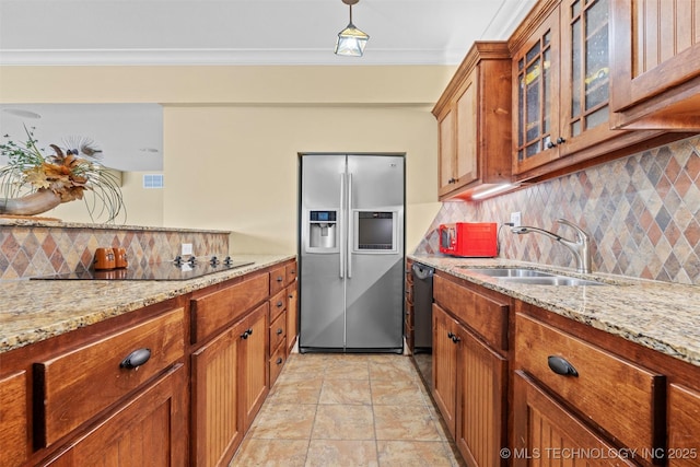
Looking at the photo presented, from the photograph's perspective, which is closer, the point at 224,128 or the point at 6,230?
the point at 6,230

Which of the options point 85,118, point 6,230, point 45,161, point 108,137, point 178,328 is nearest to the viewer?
point 178,328

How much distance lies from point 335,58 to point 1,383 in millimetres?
3181

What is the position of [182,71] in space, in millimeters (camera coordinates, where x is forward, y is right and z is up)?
(3141, -1523, 1469)

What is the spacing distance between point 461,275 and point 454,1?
6.58 feet

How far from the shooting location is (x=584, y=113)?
1.38 metres

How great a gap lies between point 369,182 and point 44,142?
4923mm

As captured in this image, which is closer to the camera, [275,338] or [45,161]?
[45,161]

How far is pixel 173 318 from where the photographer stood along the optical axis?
98cm

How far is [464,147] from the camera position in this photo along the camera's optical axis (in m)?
2.43

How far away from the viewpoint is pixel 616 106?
3.57ft

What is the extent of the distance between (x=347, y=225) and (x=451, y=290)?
1.45 meters

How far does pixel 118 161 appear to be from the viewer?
20.5 feet

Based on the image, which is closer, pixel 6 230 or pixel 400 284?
pixel 6 230

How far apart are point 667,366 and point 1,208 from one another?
2.12 m

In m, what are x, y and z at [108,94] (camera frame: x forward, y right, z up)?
(3.16, -2.20, 1.27)

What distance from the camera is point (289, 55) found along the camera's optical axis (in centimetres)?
310

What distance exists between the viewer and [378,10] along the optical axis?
2.52 meters

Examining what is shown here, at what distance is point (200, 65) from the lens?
10.3 feet

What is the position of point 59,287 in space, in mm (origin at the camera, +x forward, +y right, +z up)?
(1039, -872, -161)

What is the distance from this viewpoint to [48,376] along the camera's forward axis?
22.3 inches

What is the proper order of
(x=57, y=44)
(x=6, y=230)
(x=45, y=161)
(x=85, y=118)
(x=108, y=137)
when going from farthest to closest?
1. (x=108, y=137)
2. (x=85, y=118)
3. (x=57, y=44)
4. (x=45, y=161)
5. (x=6, y=230)

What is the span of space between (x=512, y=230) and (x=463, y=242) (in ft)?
2.92
